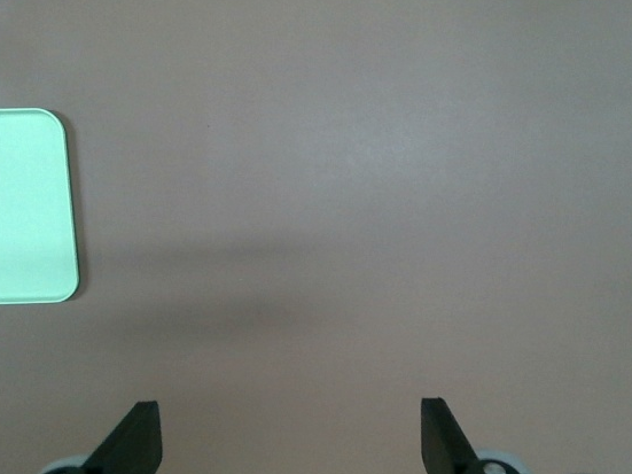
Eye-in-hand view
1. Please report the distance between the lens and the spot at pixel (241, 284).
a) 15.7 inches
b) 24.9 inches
b
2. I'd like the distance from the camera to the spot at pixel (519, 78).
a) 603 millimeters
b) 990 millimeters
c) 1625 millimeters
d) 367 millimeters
a
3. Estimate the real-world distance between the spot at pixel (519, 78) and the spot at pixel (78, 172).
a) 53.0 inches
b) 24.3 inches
b
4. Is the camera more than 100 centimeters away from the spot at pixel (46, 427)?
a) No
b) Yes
a
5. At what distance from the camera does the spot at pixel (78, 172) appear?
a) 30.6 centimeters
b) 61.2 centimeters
b
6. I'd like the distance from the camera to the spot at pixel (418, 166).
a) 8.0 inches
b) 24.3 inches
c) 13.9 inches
b
